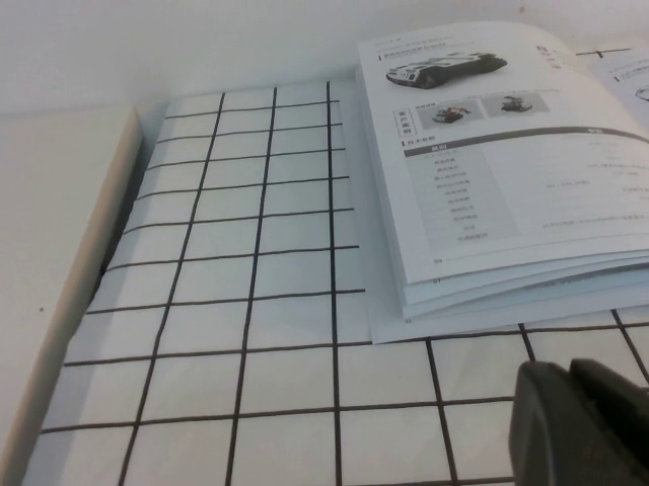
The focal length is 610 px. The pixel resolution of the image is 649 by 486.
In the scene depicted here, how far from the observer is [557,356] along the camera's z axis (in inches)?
11.73

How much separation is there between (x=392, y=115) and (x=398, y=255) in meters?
0.141

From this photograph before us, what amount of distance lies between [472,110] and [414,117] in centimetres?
3.9

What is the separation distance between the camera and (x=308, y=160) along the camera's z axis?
0.462m

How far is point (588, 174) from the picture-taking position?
360 mm

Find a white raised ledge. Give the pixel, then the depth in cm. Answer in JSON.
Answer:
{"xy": [50, 264], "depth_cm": 40.0}

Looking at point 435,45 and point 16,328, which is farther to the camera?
point 435,45

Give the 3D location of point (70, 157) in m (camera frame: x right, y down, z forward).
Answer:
(-0.206, -0.078, 0.508)

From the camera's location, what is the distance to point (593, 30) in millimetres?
539

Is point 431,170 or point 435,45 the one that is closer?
point 431,170

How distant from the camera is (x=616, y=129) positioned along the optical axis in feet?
1.294

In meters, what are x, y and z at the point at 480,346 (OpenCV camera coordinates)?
(0.080, 0.048, 0.308)

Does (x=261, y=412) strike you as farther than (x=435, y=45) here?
No

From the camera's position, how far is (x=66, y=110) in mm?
574

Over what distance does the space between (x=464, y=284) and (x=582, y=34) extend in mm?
346

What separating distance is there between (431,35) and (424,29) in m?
0.014

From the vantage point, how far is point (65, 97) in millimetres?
566

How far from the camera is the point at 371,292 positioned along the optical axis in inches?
13.53
